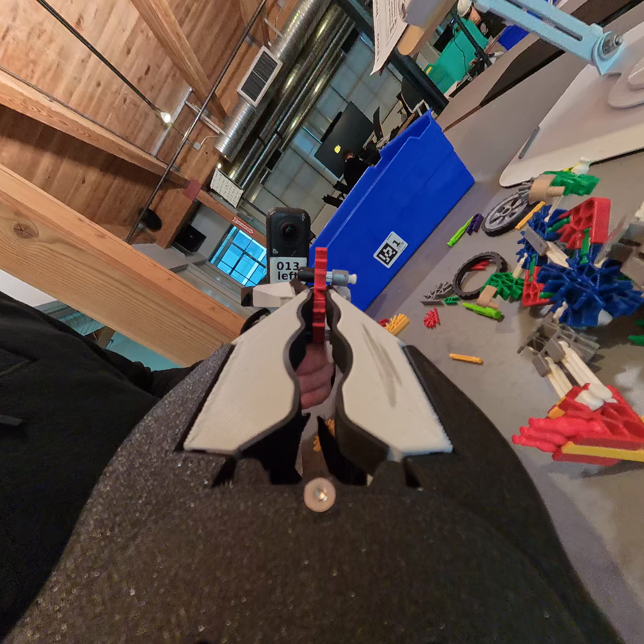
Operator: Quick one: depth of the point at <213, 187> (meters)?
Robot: 2.706 m
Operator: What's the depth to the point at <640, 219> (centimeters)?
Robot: 10.4 cm
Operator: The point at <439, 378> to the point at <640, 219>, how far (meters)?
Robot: 0.105 m
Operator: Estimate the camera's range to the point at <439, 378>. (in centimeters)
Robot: 8.3 cm
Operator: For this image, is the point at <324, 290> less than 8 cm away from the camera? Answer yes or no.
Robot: No
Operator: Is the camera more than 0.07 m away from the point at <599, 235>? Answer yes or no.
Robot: Yes
